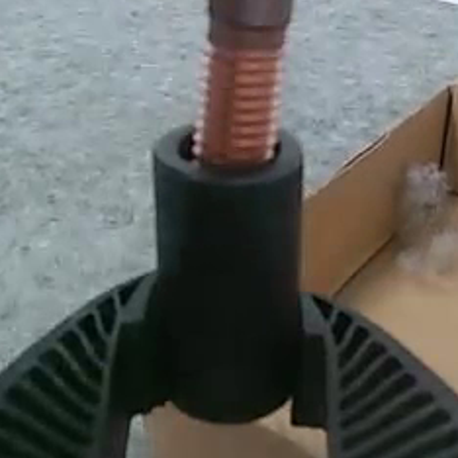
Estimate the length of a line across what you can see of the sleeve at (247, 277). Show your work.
Physical size ≈ 1.8 cm
Opposite edges: (155, 273), (298, 280)
Size in the image = √((298 - 155)² + (280 - 273)²) = 143 px
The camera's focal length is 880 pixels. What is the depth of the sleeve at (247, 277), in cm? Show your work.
Depth = focal length × physical size / size in the image = 880 × 1.8 / 143 = 11.1 cm
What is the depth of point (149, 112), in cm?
36.8
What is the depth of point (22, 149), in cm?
33.7
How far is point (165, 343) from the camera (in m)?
0.115
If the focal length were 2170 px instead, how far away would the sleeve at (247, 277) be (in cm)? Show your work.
Depth = focal length × physical size / size in the image = 2170 × 1.8 / 143 = 27.3 cm
